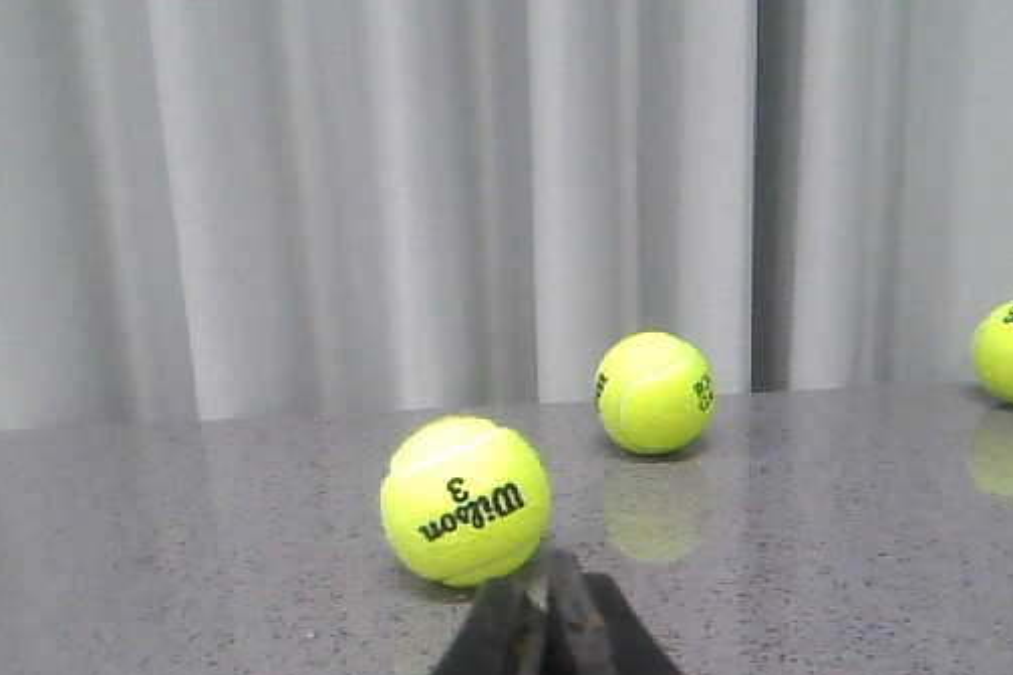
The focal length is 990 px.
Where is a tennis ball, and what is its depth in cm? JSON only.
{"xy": [466, 486], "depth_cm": 37.4}
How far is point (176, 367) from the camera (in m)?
0.684
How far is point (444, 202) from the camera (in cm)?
65.5
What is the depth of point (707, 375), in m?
0.548
